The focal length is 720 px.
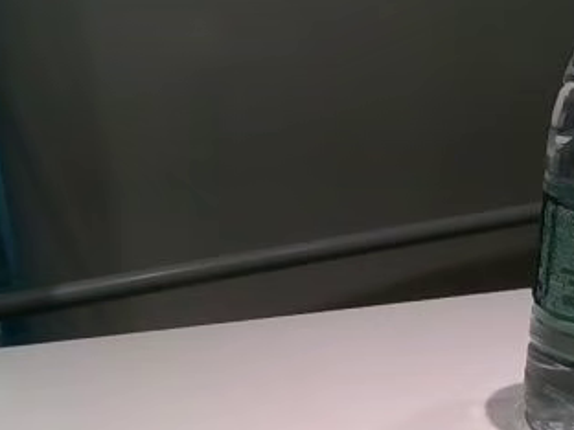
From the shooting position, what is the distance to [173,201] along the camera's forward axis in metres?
0.876

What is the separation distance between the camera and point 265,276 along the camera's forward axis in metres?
0.890

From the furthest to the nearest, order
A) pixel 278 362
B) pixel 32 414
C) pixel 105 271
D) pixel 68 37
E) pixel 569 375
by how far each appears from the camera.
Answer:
pixel 105 271 > pixel 68 37 > pixel 278 362 > pixel 32 414 > pixel 569 375

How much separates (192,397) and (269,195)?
1.754ft

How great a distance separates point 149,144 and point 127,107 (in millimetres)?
47

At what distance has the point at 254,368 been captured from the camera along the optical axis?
1.373ft

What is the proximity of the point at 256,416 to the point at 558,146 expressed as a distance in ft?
0.646

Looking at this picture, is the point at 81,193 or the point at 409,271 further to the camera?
the point at 409,271

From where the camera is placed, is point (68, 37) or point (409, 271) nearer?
point (68, 37)

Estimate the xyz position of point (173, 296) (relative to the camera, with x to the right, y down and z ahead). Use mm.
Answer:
(-135, 99, 869)

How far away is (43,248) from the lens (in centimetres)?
84.8

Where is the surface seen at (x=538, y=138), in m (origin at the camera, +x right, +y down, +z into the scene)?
(0.348, -0.105, 0.997)

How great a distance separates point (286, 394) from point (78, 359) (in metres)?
0.140

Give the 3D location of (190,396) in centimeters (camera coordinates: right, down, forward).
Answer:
(-5.3, 10.0, 39.2)

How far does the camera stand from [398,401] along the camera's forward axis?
0.371 m

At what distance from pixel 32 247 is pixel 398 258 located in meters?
0.450

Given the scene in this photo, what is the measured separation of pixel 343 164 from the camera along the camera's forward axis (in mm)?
925

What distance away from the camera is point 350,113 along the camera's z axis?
0.910 m

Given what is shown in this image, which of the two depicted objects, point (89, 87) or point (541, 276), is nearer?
point (541, 276)

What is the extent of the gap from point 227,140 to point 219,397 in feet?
1.716

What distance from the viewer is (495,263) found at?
99.3 centimetres

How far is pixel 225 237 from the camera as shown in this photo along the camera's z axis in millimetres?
907

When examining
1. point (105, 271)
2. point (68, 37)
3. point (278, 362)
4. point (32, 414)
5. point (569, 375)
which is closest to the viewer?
point (569, 375)
